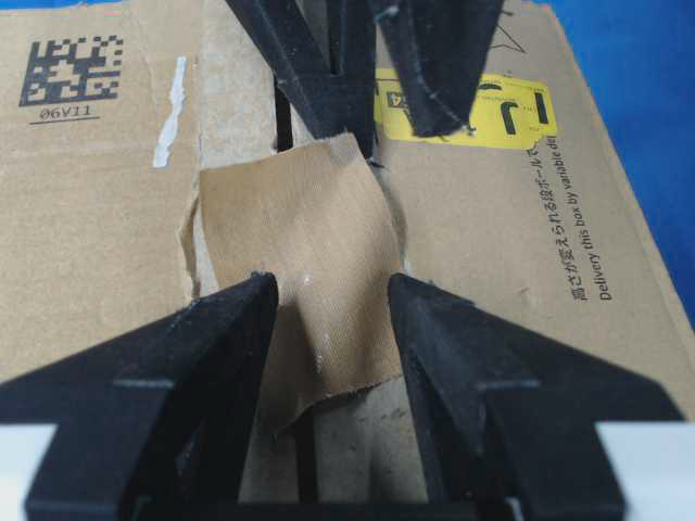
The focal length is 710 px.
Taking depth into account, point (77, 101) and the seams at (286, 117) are 6.4 cm apart.
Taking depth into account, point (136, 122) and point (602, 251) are 14.0 cm apart.
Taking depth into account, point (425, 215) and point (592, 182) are 5.6 cm apart.
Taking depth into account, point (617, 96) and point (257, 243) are 28.8 cm apart.
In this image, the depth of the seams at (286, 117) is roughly 21.4 cm.
